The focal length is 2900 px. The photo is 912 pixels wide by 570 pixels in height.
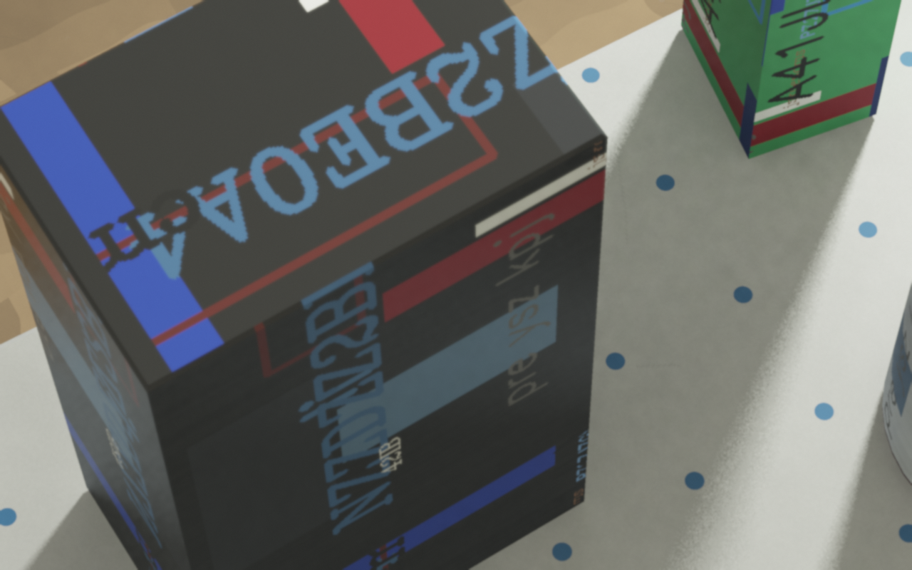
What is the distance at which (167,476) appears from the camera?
20.43 inches

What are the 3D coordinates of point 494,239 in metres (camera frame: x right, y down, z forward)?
(0.007, -0.008, 0.517)

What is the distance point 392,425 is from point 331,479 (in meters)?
0.017

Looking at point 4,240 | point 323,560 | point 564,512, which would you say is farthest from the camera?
point 4,240

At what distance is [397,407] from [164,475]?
52mm

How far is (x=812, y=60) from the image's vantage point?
0.663 m

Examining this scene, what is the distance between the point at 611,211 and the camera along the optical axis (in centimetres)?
68.8

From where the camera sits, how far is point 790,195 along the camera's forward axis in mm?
690

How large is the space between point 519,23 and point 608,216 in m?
0.171

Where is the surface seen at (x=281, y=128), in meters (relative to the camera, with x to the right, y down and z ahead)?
(-0.031, -0.028, 0.511)

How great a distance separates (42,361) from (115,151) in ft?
0.562

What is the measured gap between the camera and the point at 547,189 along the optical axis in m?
0.513

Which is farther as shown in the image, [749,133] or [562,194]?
[749,133]

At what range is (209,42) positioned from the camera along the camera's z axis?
0.520 metres

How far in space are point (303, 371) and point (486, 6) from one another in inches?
2.89

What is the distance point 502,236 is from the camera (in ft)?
1.701

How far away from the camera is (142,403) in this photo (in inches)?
19.71

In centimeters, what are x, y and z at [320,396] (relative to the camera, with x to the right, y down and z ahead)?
(-2.5, 2.0, 52.9)

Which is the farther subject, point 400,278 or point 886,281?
point 886,281

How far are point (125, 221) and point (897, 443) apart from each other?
217 millimetres

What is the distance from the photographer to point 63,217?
0.503 meters

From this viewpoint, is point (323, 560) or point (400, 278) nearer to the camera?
point (400, 278)

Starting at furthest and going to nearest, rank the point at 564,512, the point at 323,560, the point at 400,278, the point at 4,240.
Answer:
the point at 4,240 > the point at 564,512 > the point at 323,560 > the point at 400,278
